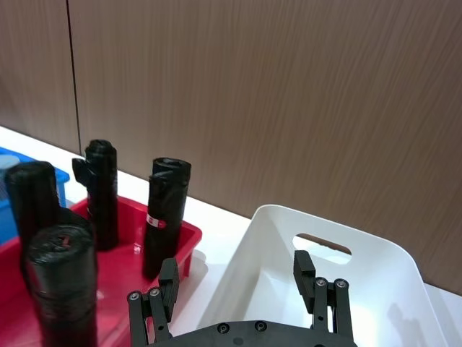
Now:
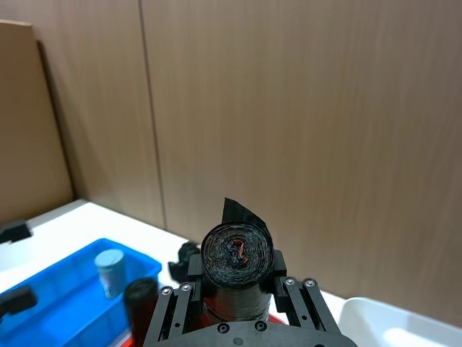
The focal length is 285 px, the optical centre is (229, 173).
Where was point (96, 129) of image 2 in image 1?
out of view
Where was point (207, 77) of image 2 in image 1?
out of view
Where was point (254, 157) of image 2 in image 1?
[183, 68]
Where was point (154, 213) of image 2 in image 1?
[67, 134]
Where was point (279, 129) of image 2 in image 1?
[212, 36]
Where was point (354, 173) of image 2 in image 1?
[283, 89]
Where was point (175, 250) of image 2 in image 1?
hidden
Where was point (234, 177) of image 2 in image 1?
[161, 91]
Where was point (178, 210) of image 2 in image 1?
[95, 131]
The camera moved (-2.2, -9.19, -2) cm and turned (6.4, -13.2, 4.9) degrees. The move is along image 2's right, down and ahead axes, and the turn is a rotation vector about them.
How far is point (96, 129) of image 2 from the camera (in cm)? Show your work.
In image 1: out of view, so can't triangulate
Estimated depth ≈ 75.3 cm
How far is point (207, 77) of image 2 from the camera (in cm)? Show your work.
In image 1: out of view, so can't triangulate
Estimated depth ≈ 52.6 cm
